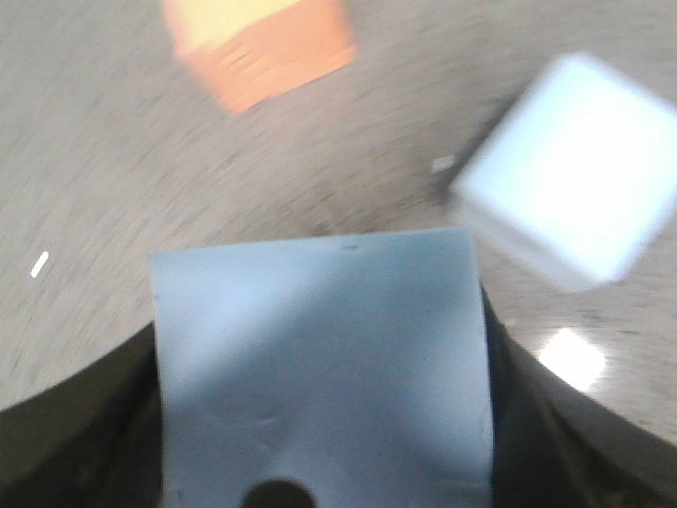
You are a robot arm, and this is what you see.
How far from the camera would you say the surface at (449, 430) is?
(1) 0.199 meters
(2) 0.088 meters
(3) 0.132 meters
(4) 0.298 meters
(2) 0.088 meters
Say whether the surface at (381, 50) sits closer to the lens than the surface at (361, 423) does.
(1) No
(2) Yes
(1) No
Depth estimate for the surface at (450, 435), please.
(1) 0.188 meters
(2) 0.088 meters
(2) 0.088 meters
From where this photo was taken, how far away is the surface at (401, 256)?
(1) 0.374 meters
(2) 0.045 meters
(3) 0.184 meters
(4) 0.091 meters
(4) 0.091 meters
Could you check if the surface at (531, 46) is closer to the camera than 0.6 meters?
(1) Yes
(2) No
(1) Yes
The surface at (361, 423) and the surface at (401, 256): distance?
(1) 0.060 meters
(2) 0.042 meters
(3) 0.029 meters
(3) 0.029 meters
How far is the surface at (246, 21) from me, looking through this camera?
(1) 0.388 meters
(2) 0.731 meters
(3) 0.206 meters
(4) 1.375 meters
(3) 0.206 meters
